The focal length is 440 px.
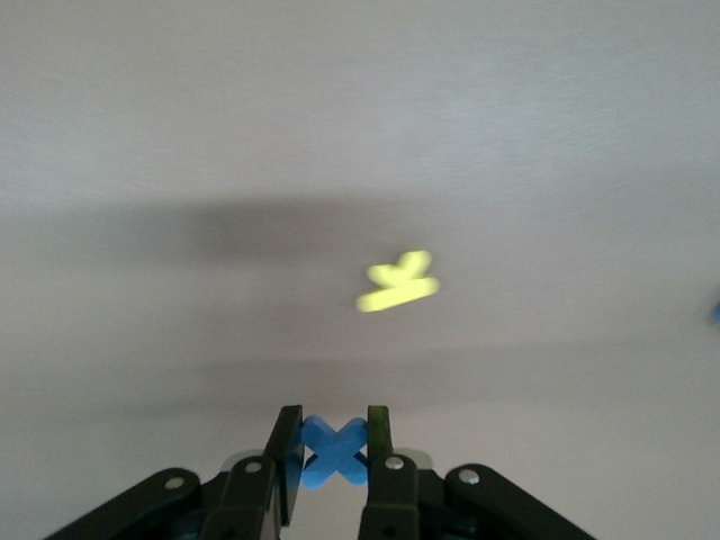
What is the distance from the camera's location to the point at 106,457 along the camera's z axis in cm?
23.2

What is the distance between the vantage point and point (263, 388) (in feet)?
0.727

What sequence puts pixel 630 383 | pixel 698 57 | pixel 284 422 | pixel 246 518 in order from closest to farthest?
pixel 246 518, pixel 284 422, pixel 698 57, pixel 630 383

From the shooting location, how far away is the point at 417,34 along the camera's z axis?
0.608 ft

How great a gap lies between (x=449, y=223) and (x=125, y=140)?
153 mm

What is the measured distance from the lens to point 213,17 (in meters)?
0.185

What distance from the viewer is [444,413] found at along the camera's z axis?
0.223 meters

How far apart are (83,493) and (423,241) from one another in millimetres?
229

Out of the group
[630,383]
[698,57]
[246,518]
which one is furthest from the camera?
[630,383]

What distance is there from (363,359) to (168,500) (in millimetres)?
125

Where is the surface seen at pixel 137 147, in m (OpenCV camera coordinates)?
(-0.103, -0.057, 0.198)

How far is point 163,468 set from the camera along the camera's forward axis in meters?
0.233

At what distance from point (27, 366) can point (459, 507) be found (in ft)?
0.748

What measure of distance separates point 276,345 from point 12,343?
13.4 centimetres

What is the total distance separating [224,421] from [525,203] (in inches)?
7.29

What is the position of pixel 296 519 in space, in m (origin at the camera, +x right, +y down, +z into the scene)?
(-0.036, 0.136, 0.238)

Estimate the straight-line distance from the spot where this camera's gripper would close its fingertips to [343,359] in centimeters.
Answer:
5.6

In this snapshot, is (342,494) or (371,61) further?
(342,494)

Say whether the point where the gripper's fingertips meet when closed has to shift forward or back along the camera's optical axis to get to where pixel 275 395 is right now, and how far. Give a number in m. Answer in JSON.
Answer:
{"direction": "forward", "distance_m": 0.058}

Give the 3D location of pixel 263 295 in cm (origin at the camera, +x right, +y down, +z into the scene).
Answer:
(-4.8, 1.1, 21.1)

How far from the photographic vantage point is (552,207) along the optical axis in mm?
200

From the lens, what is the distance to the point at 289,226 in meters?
0.204

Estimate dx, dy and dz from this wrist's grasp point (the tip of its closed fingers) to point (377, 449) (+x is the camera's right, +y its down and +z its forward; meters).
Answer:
(0.015, -0.008, -0.037)

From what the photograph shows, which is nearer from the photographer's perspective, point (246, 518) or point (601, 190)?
point (246, 518)

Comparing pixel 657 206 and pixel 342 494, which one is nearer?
pixel 657 206

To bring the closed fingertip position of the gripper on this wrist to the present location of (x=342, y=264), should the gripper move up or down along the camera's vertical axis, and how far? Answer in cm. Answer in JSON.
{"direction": "up", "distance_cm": 6.3}

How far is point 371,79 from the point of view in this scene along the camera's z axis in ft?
0.622
